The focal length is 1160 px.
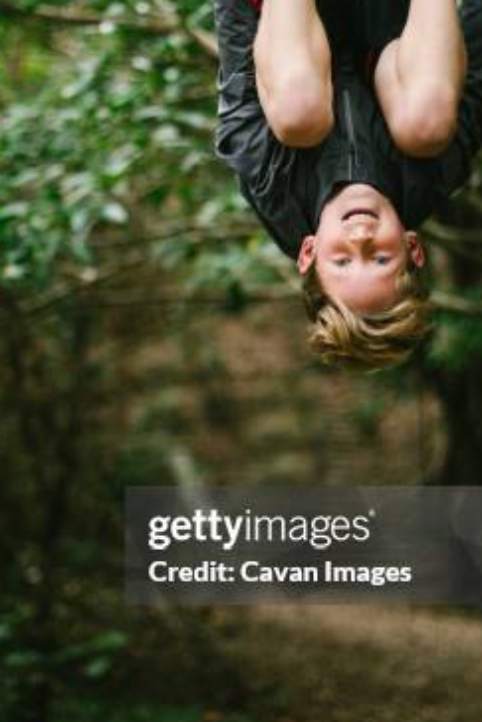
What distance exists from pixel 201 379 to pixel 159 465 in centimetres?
208

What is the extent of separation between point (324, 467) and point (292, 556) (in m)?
6.48

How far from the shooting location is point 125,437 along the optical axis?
7636mm

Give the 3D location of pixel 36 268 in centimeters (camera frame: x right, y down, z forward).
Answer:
(-85, -38, 478)

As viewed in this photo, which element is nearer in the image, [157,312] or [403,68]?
[403,68]

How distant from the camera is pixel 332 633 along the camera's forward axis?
694cm

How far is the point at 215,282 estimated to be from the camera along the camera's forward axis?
6.15 metres

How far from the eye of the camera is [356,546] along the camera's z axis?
401 centimetres

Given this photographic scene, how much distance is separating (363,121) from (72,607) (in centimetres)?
410

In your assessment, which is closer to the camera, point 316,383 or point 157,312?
point 157,312

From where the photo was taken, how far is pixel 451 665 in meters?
6.53

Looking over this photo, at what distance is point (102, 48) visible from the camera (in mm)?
5470

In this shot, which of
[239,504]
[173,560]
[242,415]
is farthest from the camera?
[242,415]

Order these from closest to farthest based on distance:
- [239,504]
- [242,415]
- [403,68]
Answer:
[403,68] < [239,504] < [242,415]

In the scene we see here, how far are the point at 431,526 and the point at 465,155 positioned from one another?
183 inches

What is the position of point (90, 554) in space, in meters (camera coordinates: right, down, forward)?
(-0.83, 1.07, 6.40)

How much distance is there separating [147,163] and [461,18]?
3.21 meters

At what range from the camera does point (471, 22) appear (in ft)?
8.12

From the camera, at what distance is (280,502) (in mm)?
5179

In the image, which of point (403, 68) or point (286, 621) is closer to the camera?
point (403, 68)

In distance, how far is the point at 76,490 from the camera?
6.66 meters

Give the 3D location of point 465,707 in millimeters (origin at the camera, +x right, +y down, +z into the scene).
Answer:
(1133, 1751, 5899)

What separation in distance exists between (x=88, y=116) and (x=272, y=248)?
1.64 m
